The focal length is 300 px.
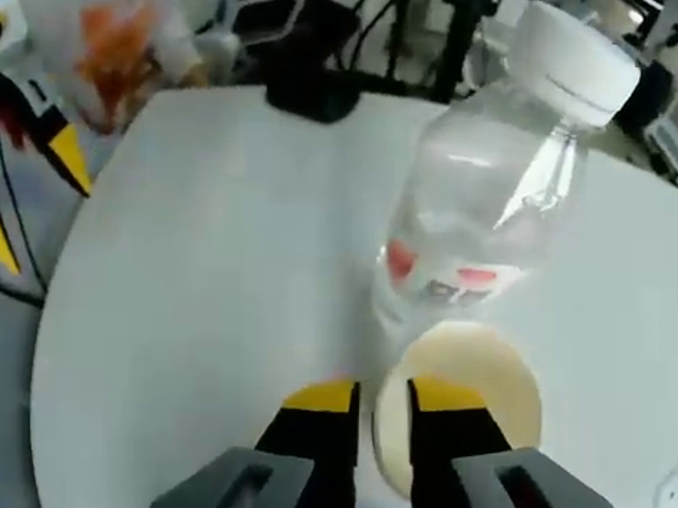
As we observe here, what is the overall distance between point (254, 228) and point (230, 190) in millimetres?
43

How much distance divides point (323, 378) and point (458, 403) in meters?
0.095

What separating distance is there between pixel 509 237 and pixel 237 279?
16.2 centimetres

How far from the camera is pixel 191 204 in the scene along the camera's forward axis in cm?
21.5

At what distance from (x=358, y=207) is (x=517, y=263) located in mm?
151

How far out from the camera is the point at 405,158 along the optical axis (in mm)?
248

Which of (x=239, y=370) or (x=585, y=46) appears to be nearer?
(x=585, y=46)

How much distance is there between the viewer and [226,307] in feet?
0.589

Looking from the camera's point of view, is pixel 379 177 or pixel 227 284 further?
pixel 379 177

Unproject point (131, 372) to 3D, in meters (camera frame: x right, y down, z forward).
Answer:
(-0.137, 0.077, 0.153)

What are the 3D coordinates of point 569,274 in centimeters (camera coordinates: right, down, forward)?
(19.1, 1.9, 20.1)

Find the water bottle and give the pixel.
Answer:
[481, 215]

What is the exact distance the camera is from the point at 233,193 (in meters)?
0.222

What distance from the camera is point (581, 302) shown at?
0.189 meters

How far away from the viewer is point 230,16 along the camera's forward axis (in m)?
0.944

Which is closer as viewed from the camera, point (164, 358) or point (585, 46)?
point (585, 46)

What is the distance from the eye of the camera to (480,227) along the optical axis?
74 mm

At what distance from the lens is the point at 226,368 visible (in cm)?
16.2
